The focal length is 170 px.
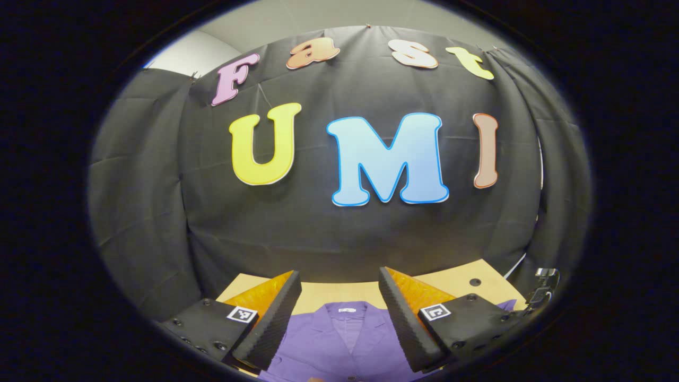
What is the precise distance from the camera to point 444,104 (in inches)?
15.48

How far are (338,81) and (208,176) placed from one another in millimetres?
706

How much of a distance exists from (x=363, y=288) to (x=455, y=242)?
1.299 ft

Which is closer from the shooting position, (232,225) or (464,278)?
(464,278)

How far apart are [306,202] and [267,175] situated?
0.591ft

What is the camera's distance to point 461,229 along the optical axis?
48.4 cm

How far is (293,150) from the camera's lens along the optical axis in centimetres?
52.1

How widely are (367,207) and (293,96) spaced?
514mm

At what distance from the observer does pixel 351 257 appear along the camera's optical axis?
557mm

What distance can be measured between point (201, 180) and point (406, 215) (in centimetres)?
88.7

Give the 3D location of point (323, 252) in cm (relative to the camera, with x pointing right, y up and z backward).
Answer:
(-5.6, -23.0, -57.0)

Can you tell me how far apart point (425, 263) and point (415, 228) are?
0.193 metres

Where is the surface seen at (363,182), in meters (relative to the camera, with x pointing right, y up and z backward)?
(0.072, 0.045, -0.491)

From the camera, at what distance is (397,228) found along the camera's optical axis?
1.680ft

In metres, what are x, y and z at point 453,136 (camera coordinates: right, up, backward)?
(0.359, 0.211, -0.412)

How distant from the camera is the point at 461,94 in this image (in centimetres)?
36.3

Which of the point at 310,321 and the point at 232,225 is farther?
the point at 232,225

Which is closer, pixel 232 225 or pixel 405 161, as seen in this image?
pixel 405 161

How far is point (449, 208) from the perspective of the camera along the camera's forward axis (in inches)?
18.51

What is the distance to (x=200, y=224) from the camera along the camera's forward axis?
26.01 inches

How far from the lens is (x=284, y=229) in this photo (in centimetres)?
57.8
